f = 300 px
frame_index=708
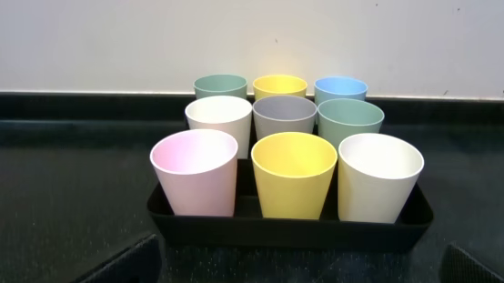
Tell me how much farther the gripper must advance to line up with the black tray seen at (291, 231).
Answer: ~13.9 centimetres.
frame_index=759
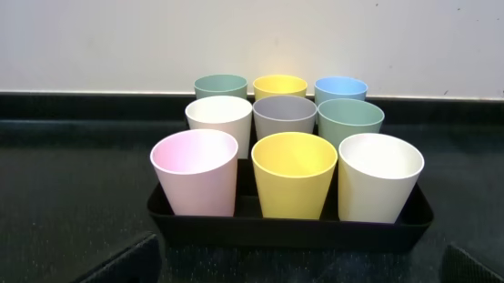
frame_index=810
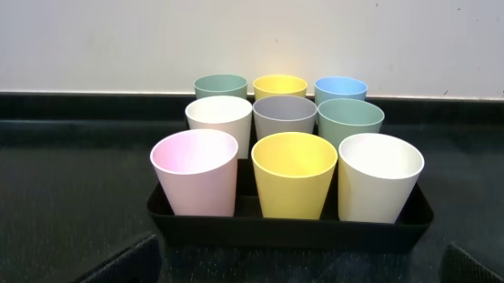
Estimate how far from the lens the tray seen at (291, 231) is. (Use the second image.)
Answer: ~26.4 centimetres.
